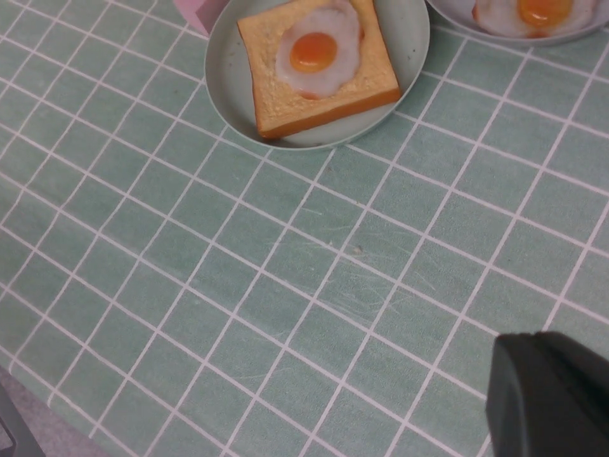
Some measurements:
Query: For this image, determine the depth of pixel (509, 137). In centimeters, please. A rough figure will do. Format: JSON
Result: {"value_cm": 42}
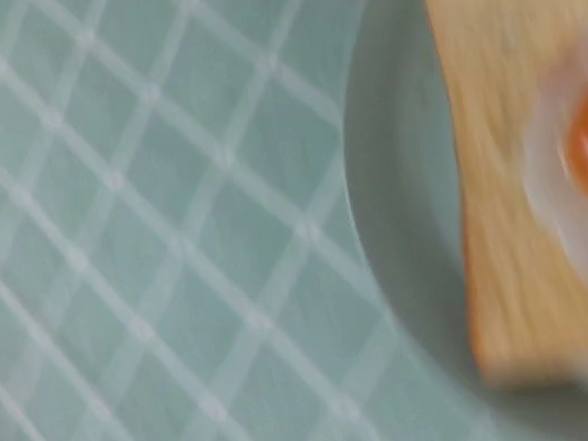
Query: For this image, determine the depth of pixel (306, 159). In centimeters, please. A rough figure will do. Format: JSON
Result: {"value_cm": 34}
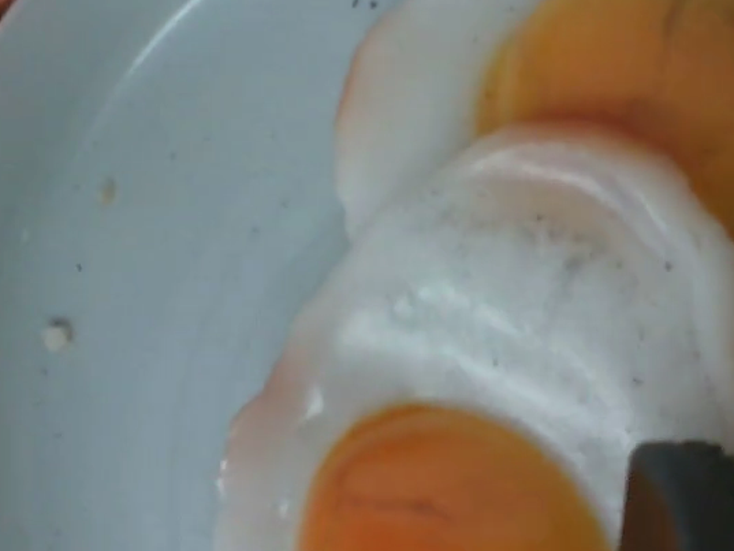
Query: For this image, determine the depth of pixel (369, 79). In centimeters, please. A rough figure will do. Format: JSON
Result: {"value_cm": 15}
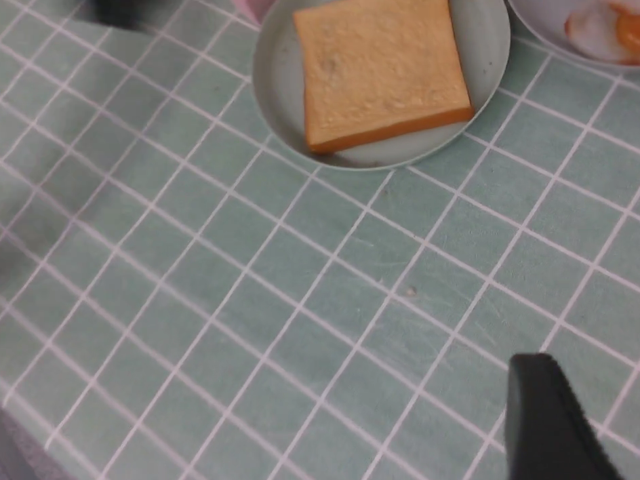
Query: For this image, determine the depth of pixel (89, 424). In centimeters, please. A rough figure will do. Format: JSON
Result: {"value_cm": 43}
